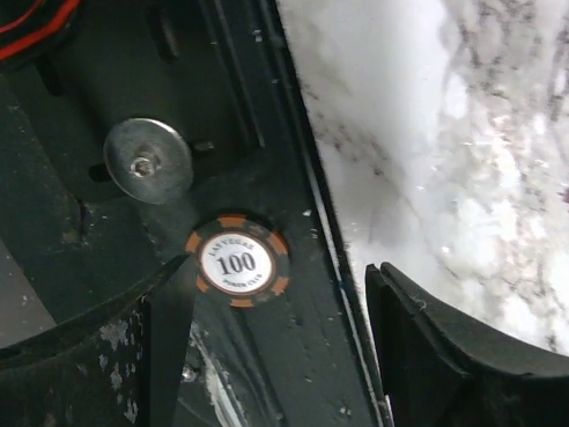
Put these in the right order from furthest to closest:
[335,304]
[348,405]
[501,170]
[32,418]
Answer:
[348,405] > [335,304] > [501,170] > [32,418]

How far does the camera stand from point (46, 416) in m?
0.066

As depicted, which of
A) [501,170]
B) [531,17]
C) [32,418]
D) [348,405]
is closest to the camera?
[32,418]

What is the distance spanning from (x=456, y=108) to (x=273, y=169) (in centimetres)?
6.1

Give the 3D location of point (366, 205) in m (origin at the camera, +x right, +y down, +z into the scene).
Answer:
(0.028, -0.003, 0.153)

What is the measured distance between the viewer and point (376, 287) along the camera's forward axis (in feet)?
0.463

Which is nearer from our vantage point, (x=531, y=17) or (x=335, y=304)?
(x=531, y=17)

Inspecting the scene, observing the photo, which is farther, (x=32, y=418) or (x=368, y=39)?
(x=368, y=39)

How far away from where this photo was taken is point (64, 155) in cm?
15.8

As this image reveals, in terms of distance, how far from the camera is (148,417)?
10.6 centimetres

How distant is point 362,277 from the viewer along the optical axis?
167 mm

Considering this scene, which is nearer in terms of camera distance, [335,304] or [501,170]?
[501,170]

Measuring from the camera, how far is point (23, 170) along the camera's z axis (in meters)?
0.167

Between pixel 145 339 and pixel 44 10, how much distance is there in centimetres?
10.2

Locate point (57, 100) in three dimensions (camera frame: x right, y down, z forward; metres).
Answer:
(-0.074, -0.037, 0.148)

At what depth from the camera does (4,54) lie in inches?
5.59

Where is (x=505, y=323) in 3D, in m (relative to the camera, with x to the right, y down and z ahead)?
(0.083, 0.041, 0.165)

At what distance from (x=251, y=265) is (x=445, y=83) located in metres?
0.091

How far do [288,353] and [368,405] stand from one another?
0.145ft

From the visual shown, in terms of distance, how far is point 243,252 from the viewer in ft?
0.549

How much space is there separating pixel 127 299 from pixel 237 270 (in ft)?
0.210

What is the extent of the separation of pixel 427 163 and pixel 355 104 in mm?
30

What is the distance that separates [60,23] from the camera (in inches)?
5.30
